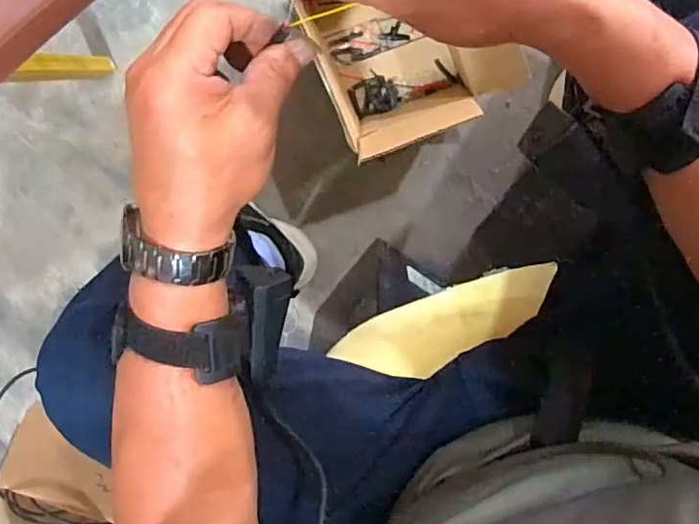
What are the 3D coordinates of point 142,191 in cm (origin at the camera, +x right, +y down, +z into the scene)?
(-10.5, -3.4, 28.8)

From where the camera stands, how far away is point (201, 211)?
281 mm

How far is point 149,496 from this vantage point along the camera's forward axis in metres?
0.32

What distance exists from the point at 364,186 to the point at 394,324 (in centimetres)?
27.0

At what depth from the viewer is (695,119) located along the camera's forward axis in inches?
8.50

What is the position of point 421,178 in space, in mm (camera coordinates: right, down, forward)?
(96, -110, 790)

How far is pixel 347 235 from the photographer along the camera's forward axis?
84.1 cm

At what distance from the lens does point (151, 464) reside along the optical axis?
12.53 inches

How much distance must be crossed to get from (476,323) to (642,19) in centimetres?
38.2

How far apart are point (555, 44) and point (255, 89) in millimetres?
143

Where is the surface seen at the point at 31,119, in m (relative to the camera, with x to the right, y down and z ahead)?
(-0.493, -0.209, 0.811)

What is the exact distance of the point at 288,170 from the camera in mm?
816

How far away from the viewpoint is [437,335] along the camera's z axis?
22.42 inches

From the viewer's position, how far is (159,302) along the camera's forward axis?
299 mm

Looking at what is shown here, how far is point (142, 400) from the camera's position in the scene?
12.45 inches
